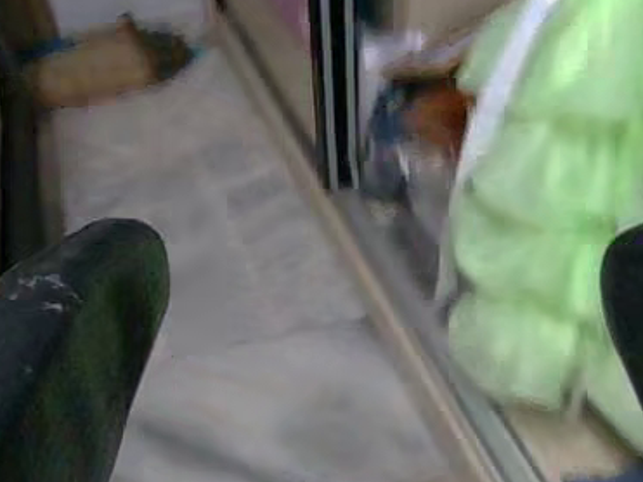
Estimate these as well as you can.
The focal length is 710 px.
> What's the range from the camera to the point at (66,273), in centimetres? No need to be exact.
8 centimetres
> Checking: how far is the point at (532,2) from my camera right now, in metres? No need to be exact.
0.61 metres
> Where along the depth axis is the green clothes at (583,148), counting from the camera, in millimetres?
611 millimetres
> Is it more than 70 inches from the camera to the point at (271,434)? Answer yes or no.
no
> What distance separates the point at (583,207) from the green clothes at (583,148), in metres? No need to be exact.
0.05 metres
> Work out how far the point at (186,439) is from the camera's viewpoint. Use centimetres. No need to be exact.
93 centimetres
